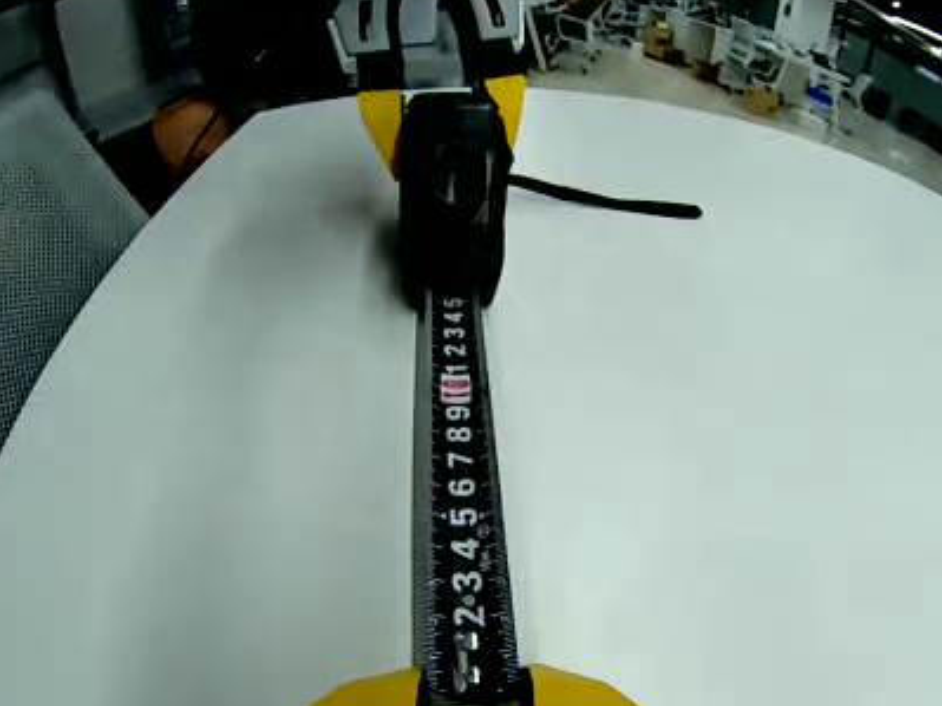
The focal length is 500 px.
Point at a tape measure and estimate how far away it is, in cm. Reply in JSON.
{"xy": [466, 626], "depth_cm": 12.2}
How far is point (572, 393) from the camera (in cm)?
19.1
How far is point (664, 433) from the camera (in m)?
0.180
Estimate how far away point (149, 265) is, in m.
0.255
